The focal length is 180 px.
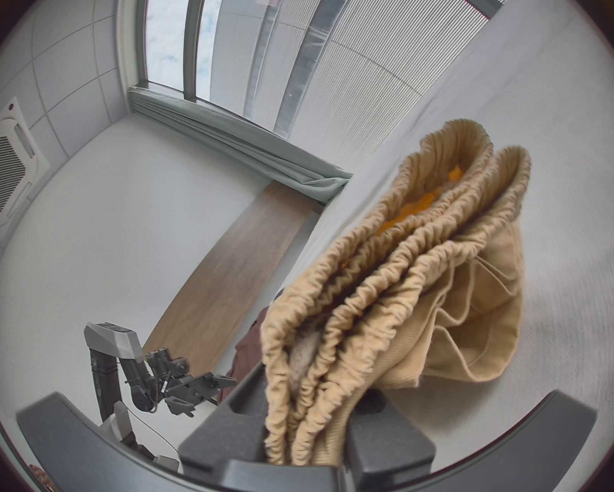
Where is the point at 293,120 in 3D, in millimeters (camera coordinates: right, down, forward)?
(-90, -835, 1062)

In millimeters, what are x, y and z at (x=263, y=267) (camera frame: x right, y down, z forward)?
(-255, 127, 1047)

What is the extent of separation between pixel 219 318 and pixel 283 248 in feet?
1.814

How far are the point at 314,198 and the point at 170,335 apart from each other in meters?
1.226

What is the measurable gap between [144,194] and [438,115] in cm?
163.2

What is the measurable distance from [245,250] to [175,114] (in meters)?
1.386

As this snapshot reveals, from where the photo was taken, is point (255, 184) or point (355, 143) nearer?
point (355, 143)

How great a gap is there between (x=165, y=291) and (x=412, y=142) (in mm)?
1262

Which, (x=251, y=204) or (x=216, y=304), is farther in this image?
(x=251, y=204)

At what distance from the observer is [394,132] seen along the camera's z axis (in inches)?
27.05

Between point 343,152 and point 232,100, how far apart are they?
0.925m

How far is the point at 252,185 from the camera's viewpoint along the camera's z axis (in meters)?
1.318

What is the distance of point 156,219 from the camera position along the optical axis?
3.226 ft

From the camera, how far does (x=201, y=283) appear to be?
2.952 feet

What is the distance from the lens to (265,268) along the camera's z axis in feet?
3.441

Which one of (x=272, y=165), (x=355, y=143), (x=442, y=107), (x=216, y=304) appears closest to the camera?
(x=442, y=107)

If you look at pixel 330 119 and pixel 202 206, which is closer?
pixel 330 119

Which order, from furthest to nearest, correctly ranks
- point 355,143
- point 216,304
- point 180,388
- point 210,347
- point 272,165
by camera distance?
point 272,165 → point 355,143 → point 216,304 → point 210,347 → point 180,388

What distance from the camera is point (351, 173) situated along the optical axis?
113.5 cm

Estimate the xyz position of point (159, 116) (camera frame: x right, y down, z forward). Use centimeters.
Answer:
(-138.1, -123.0, 118.4)

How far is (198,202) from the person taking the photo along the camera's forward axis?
44.50 inches

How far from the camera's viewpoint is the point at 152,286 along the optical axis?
823 mm

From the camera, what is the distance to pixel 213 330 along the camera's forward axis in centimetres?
81.3
